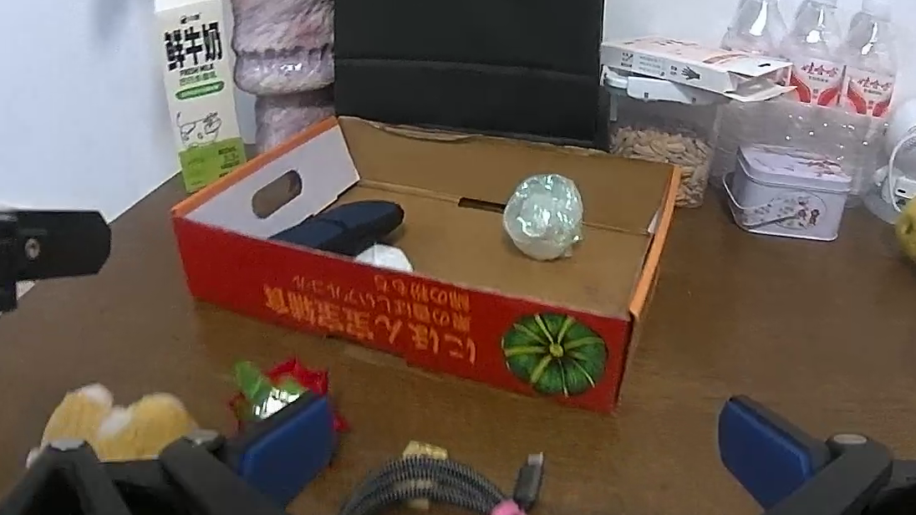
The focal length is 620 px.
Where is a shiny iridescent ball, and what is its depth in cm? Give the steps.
Position in the image: (546, 216)
Opposite edges: (543, 174), (543, 261)
Apparent size = 261 − 174 = 87 px
Real size ≈ 6.7 cm
Distance = focal length × real size ÷ apparent size = 620 × 6.7 ÷ 87 = 47.7 cm
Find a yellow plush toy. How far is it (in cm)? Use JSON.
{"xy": [118, 421], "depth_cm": 24.3}
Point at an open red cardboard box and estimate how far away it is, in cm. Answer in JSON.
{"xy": [394, 313], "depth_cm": 35.9}
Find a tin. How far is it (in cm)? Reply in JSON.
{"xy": [791, 179], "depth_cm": 52.5}
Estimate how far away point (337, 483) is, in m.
0.29
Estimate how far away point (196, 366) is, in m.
0.36
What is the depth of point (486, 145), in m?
0.54
